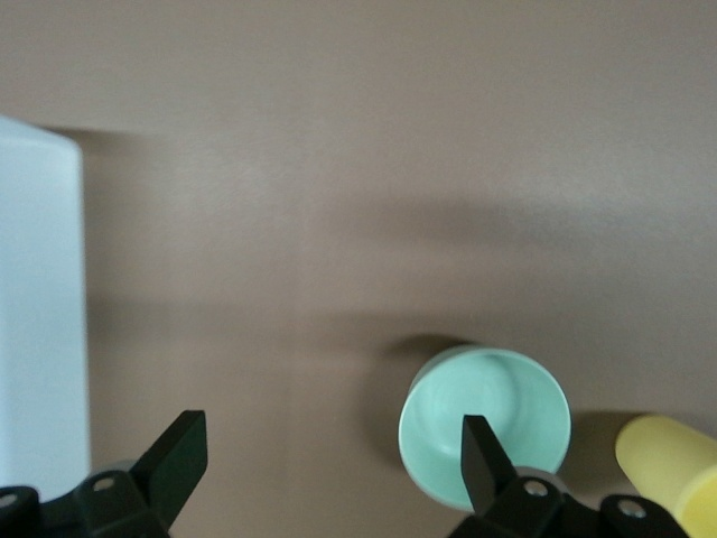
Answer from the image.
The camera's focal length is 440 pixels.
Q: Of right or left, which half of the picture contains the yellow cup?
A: Right
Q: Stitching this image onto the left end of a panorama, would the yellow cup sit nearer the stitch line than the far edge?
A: Yes
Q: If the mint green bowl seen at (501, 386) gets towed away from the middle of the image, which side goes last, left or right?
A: Left
